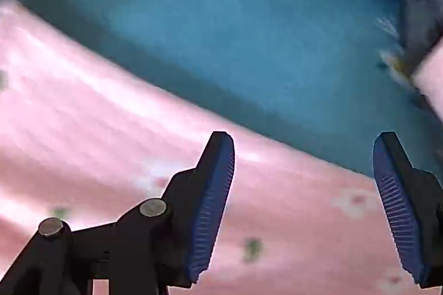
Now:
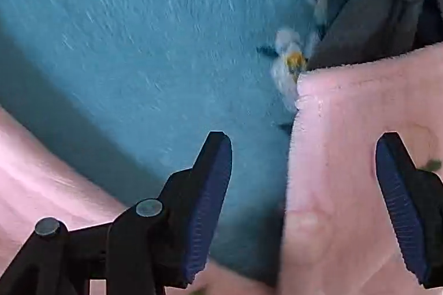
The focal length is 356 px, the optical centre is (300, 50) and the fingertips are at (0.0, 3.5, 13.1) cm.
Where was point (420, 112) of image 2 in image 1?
out of view
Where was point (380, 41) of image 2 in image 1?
[434, 28]
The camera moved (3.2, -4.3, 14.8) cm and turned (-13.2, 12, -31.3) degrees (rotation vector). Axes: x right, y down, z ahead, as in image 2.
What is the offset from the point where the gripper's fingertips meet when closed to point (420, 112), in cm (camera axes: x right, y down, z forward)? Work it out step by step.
In image 1: out of view, so can't triangulate
Depth by eye ≈ 21.3 cm
Right of the camera ≈ 7.6 cm
Down from the camera ≈ 4.0 cm
From the fingertips = (right, down, depth) - fingertips = (7.6, 4.0, 21.3) - (0.0, 3.5, 13.1) = (7.6, 0.5, 8.2) cm
Between the fingers? no
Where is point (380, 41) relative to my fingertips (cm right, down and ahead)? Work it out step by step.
In image 1: (434, 28)
Lens distortion: small
With the camera's turn undone = (434, 28) rotated by (13.2, -12, 31.3) degrees = (373, 3)
Shift in y = 3 - 41 = -38 px
Pixels from centre = 3 - 50 = -47 px
Depth = (focal length · move down - pixels from centre · move ahead) / shift = (356 · (-4.3) - (-47) · 14.8) / (-38) = (-1530.8 - (-695.6)) / (-38) = -835.2 / (-38) = 22.0 cm
Right of the camera = (x - centre x) · depth / focal length = (380 - 300) · 22.0 / 356 = 4.9 cm
Down from the camera = (y - centre y) · depth / focal length = (41 - 50) · 22.0 / 356 = -0.6 cm
From the fingertips = (right, down, depth) - fingertips = (4.9, -0.6, 22.0) - (0.0, 3.5, 13.1) = (4.9, -4.1, 8.9) cm
Between the fingers? no
